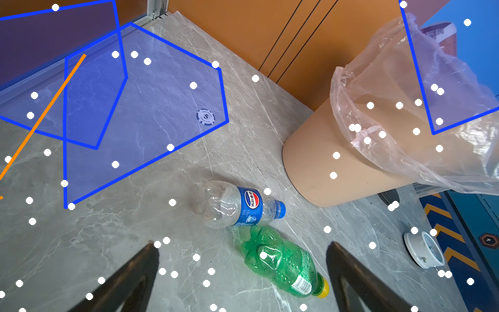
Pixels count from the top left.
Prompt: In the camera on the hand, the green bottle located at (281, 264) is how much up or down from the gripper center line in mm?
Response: 138 mm down.

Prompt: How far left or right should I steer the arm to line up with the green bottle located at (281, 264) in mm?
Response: 52 mm right.

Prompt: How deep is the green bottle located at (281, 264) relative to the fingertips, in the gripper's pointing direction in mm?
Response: 82 mm.

